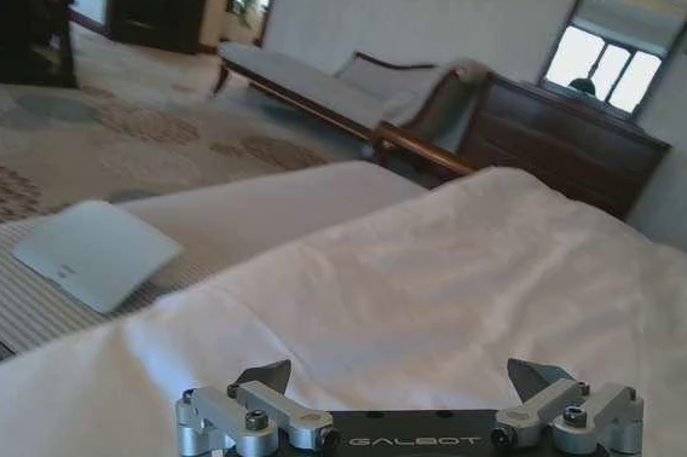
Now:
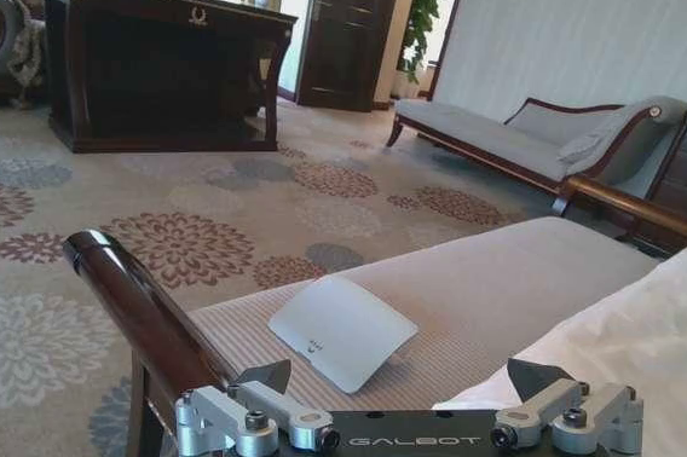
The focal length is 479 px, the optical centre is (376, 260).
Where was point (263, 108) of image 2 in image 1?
[56, 36]
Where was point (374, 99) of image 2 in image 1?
[200, 41]
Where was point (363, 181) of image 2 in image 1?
[183, 128]
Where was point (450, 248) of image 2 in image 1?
[248, 185]
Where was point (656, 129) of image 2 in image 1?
[463, 89]
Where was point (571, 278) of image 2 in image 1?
[364, 213]
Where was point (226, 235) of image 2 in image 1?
[4, 178]
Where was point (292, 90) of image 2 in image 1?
[100, 21]
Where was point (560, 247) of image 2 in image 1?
[361, 187]
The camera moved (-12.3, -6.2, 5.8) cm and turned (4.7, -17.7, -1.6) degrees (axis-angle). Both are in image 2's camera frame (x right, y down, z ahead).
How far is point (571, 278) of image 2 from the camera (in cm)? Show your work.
Match in image 1: (364, 213)
Lens distortion: small
Without the rotation = (364, 213) rotated by (-4.7, 17.7, 1.6) degrees = (516, 253)
Disparity in x = 516 - 571 = -55 px
Pixels from centre = 516 - 376 = 140 px
Depth = (focal length · move right - pixels from centre · move ahead) / disparity = (479 · (-12.3) - 140 · 5.8) / (-55) = (-5891.7 - 812) / (-55) = -6703.7 / (-55) = 121.9 cm
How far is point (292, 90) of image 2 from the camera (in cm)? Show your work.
Match in image 1: (100, 21)
Lens distortion: small
Without the rotation = (100, 21) rotated by (-4.7, 17.7, 1.6) degrees = (283, 87)
Disparity in x = 283 - 292 = -9 px, too small to triangulate
Estimated depth ≈ 445.4 cm
